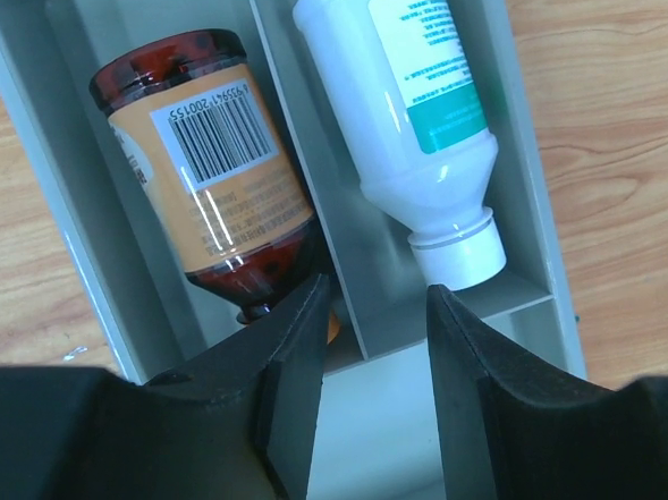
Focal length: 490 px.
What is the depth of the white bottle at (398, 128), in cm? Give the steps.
Actual size ≈ 4.0 cm
Edge pixels: (348, 145), (478, 102)
Apparent size = √((478 − 348)² + (145 − 102)²) = 137 px
Depth = focal length × actual size / apparent size = 490 × 4.0 / 137 = 14.3 cm
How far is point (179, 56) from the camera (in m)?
0.127
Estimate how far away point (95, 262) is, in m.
0.142
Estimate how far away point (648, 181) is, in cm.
20.1
